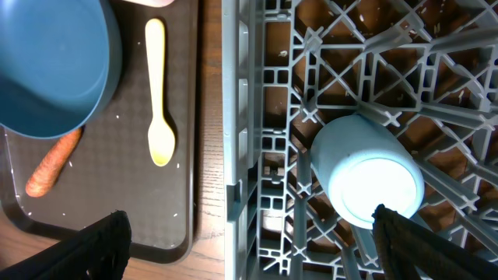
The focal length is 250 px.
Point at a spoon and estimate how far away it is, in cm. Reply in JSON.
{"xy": [161, 136], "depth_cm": 29.1}
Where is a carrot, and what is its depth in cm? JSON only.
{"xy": [42, 180], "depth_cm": 32.5}
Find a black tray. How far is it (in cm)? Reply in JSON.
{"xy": [111, 179], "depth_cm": 32.7}
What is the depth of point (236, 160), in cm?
18.5
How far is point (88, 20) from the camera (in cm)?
28.1
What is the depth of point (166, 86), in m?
0.283
